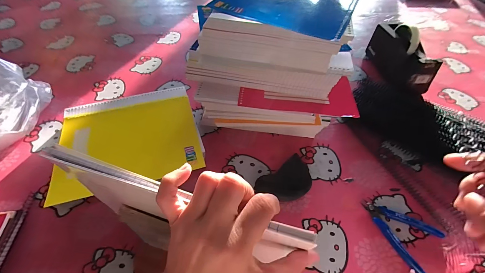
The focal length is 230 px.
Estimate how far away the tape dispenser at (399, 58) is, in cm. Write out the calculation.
Opposite edges: (370, 39), (438, 71)
Real size ≈ 19.5 cm
Apparent size = sqrt((438 - 370)^2 + (71 - 39)^2) = 75 px
Depth = focal length * real size / apparent size = 230 * 19.5 / 75 = 59.8 cm
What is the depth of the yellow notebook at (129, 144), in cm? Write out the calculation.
Opposite edges: (45, 200), (204, 160)
Real size ≈ 32.0 cm
Apparent size = sqrt((204 - 45)^2 + (200 - 160)^2) = 164 px
Depth = focal length * real size / apparent size = 230 * 32.0 / 164 = 44.9 cm
